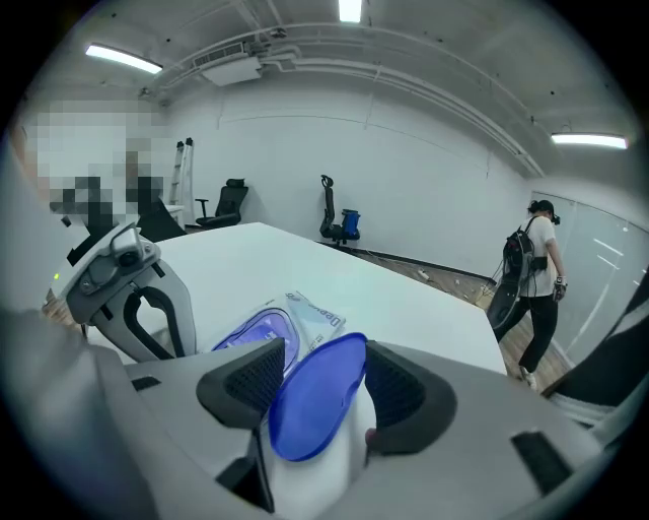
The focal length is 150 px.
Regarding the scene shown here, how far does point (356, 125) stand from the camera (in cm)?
185.5

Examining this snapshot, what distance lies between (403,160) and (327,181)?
131.0 cm

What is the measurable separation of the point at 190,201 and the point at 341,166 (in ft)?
10.07

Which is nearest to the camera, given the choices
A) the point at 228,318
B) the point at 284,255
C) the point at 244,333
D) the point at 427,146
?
the point at 244,333

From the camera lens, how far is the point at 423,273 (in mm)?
2504

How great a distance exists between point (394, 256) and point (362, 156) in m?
1.84

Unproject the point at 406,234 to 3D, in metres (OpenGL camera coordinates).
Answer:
(1.460, 0.535, -2.547)

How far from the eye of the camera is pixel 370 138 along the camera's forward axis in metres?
1.93

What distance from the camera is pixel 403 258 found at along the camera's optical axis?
275.5 cm

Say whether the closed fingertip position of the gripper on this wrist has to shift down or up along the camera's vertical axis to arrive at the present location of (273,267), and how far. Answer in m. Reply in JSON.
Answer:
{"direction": "up", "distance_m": 0.044}

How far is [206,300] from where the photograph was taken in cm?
20.8

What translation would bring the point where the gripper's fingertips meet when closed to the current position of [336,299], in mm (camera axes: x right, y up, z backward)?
(26, -12, -166)

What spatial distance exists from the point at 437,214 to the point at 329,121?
2.42 m

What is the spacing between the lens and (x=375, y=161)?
2.08 m

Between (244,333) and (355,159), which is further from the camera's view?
(355,159)

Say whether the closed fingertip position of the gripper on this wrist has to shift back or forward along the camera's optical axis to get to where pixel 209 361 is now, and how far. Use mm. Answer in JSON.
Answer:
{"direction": "back", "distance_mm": 52}

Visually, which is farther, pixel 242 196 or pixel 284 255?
pixel 242 196

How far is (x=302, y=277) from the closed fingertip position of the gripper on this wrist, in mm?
214

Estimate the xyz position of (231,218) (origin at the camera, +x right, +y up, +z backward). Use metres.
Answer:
(-0.784, 0.374, -1.128)

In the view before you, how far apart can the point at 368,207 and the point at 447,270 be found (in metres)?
2.22

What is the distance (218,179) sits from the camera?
2291 mm

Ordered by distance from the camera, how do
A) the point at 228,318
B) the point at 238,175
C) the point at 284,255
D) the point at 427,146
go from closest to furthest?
the point at 228,318
the point at 284,255
the point at 427,146
the point at 238,175

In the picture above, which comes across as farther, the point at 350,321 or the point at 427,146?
the point at 427,146

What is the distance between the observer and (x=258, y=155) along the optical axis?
2.12m

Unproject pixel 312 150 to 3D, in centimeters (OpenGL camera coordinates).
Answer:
(-20.1, 178.0, -207.9)

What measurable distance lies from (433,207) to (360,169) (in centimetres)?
145.4

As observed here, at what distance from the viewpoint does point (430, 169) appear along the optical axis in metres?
2.00
